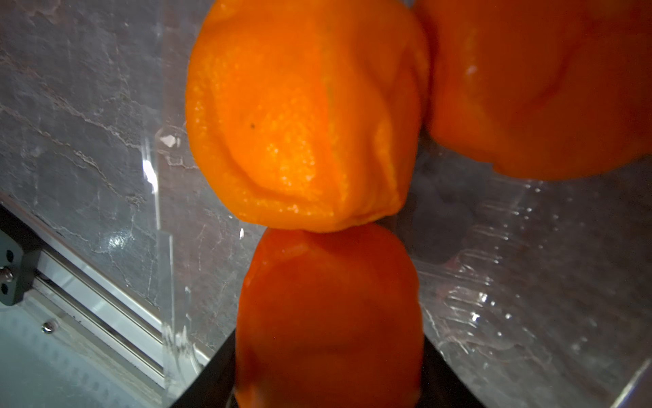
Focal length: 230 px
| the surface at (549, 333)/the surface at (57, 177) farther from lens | the surface at (57, 177) |
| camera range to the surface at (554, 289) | 11.3 cm |
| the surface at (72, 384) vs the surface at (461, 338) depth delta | 8.2 cm |
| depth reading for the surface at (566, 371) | 12.3 cm |
